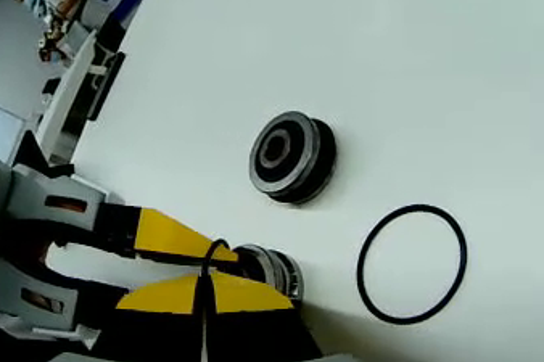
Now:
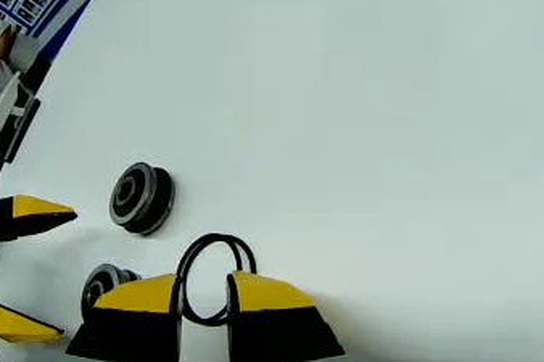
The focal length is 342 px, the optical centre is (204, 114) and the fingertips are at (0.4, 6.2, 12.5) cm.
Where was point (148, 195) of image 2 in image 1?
[311, 154]
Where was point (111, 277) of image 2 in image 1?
[259, 259]
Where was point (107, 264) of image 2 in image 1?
[249, 244]
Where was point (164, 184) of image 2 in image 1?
[327, 140]
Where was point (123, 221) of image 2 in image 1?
[274, 188]
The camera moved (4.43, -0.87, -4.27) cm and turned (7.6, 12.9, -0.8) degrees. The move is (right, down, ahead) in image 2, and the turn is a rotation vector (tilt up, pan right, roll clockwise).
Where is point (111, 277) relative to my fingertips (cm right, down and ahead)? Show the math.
In image 1: (259, 259)
Lens distortion: too large to triangulate
Depth ≈ 16.5 cm
Right of the camera ≈ -5.0 cm
Down from the camera ≈ 8.8 cm
Offset = (right, down, depth) - fingertips = (-5.0, 8.8, 16.5) - (0.4, 6.2, 12.5) = (-5.4, 2.6, 4.0) cm
Between the fingers? no
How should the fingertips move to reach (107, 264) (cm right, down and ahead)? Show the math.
In image 1: (249, 244)
Lens distortion: too large to triangulate
Depth ≈ 17.3 cm
Right of the camera ≈ -5.4 cm
Down from the camera ≈ 8.4 cm
Offset = (right, down, depth) - fingertips = (-5.4, 8.4, 17.3) - (0.4, 6.2, 12.5) = (-5.8, 2.2, 4.8) cm
Between the fingers? no
